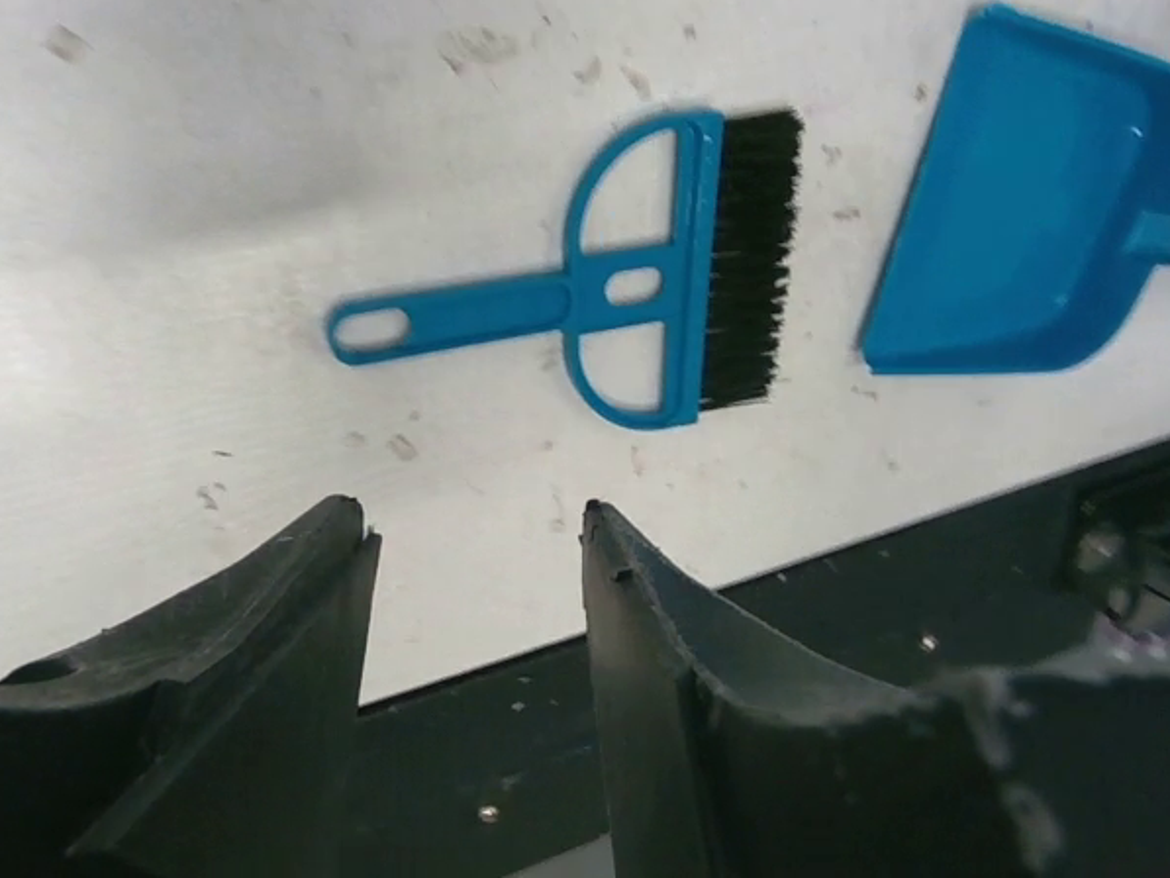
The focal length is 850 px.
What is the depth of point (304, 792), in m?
0.101
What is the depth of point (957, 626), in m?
0.440
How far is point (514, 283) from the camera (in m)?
0.263
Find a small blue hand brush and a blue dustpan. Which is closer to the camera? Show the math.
Small blue hand brush: at (722, 259), depth ≈ 28.4 cm
Blue dustpan: at (1045, 220), depth ≈ 32.9 cm
Comparison: 28.4 < 32.9
Closer to the camera: small blue hand brush
